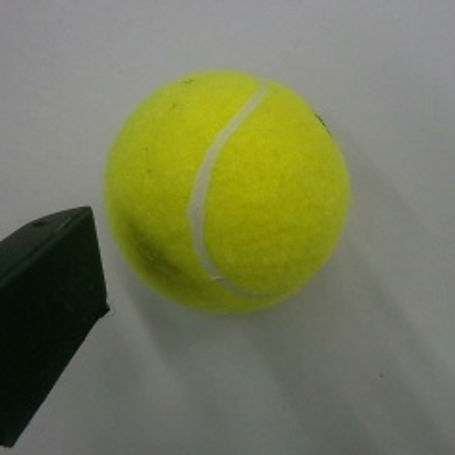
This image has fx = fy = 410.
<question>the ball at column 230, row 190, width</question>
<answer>57 millimeters.</answer>
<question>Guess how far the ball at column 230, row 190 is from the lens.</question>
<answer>87 millimeters.</answer>
